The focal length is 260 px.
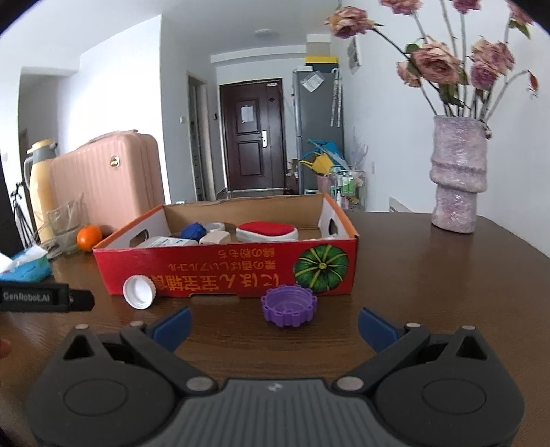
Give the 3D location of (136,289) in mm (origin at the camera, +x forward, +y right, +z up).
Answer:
(279, -172, -50)

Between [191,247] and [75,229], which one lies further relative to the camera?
[75,229]

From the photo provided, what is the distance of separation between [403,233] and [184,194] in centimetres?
315.1

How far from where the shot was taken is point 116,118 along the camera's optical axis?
234.7 cm

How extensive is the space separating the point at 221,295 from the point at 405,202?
4.046 feet

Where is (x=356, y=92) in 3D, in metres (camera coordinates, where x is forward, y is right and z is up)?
(1.953, 0.736, 1.434)

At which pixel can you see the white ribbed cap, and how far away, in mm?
[139,292], 280 mm

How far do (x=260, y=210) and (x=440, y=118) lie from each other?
16.74 inches

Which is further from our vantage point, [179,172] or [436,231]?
[179,172]

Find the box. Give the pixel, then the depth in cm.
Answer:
[227,272], 27.9 cm

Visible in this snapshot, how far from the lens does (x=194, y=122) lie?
3.423 meters

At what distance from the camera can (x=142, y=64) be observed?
6.813 ft

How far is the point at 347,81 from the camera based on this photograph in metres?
2.220

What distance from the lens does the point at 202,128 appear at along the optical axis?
375.4 cm

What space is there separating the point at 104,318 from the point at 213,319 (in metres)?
0.150

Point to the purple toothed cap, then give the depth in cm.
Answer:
(288, 306), 24.9 cm

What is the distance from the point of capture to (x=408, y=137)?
1.091m

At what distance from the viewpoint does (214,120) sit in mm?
4109

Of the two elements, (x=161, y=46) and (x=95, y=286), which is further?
(x=161, y=46)

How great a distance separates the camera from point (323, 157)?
99.38 inches
